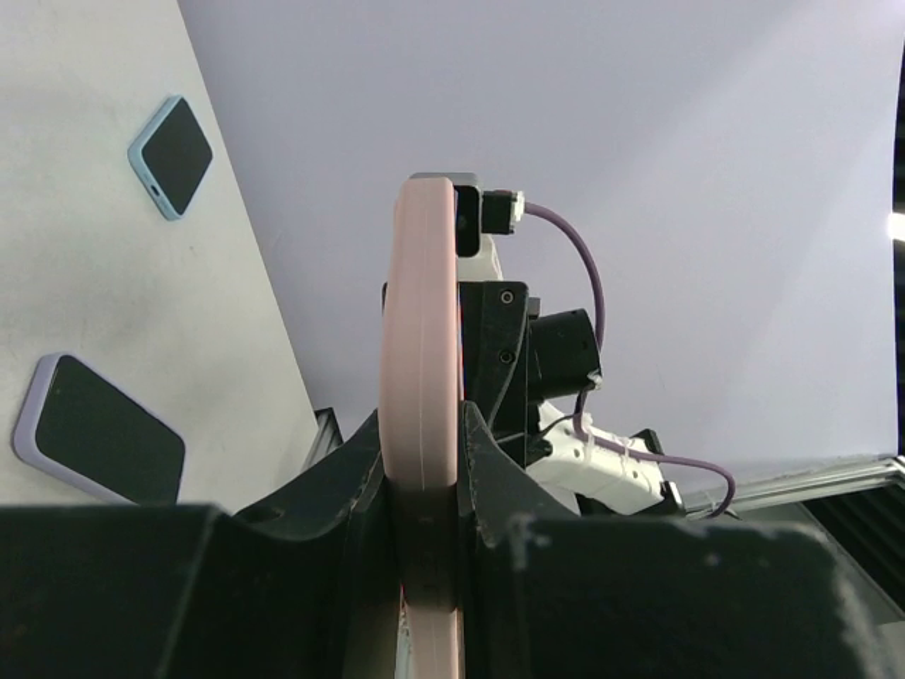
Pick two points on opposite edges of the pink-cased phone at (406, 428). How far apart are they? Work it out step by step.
Physical size ≈ 1.2 cm
Edge pixels: (379, 428), (457, 428)
Size in pixels = 457 − 379 = 78 px
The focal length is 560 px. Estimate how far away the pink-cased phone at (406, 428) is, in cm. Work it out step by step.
Distance from the camera = focal length × physical size ÷ size in pixels = 560 × 1.2 ÷ 78 = 8.6 cm
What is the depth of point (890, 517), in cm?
276.5
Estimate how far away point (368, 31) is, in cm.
70.7
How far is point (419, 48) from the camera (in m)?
0.716
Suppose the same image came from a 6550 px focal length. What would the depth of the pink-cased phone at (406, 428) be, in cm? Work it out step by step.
Distance from the camera = focal length × physical size ÷ size in pixels = 6550 × 1.2 ÷ 78 = 100.8 cm
